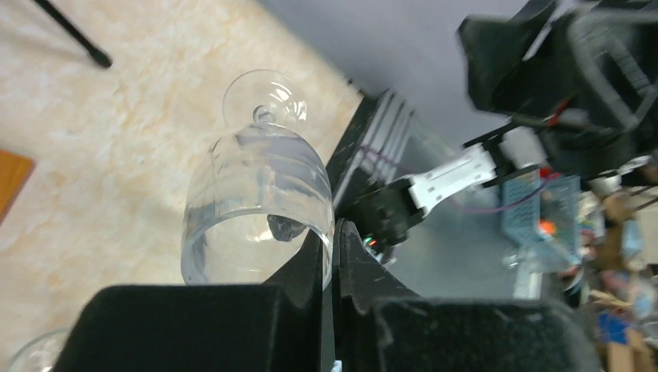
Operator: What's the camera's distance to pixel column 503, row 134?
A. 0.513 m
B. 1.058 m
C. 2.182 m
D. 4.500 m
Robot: A
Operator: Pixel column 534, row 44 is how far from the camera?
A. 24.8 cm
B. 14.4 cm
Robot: A
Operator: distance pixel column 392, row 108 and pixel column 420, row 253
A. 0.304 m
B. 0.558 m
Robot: A
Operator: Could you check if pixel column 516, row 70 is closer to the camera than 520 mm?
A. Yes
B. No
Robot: A
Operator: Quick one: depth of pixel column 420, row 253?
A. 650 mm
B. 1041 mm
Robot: A
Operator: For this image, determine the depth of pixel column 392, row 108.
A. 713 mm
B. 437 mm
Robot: A
